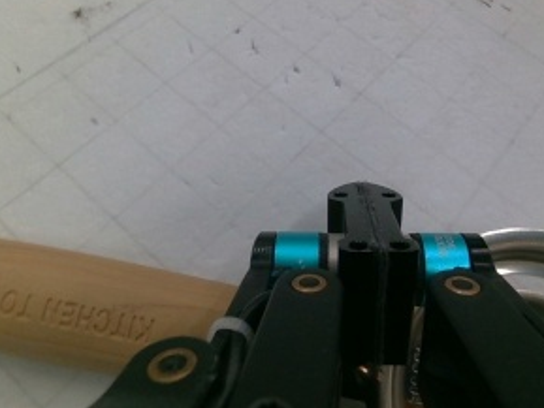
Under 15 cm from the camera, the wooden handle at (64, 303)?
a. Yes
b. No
a.
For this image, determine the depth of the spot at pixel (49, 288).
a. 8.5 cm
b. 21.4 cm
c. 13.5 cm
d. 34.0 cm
a.
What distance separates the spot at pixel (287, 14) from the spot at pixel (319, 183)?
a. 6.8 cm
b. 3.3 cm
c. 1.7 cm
a.
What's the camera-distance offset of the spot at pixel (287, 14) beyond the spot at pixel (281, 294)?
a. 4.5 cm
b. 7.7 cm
b.
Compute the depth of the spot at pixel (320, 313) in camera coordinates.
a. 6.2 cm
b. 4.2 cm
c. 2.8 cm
a.
